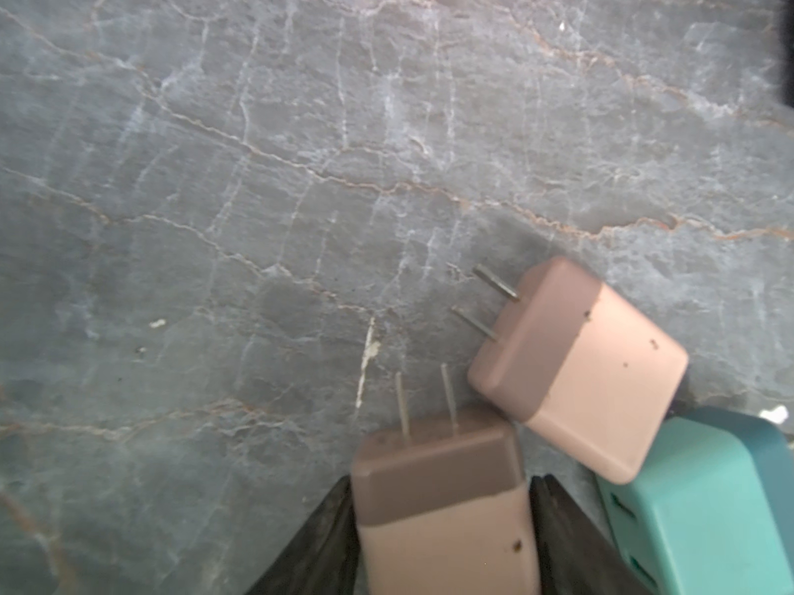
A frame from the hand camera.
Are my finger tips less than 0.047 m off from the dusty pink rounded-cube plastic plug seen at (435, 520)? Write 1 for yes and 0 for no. 1
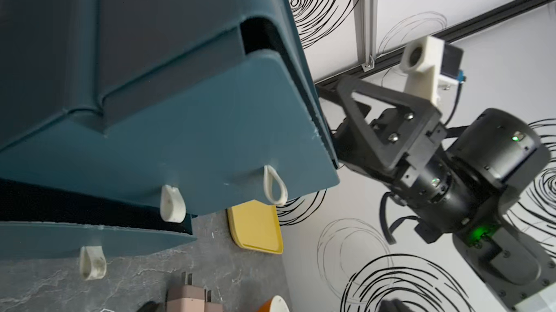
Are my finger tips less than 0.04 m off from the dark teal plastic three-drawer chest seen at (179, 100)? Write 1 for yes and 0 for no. 0
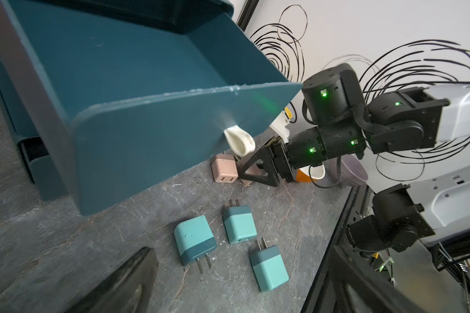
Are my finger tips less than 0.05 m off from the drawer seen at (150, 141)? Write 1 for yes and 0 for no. 0
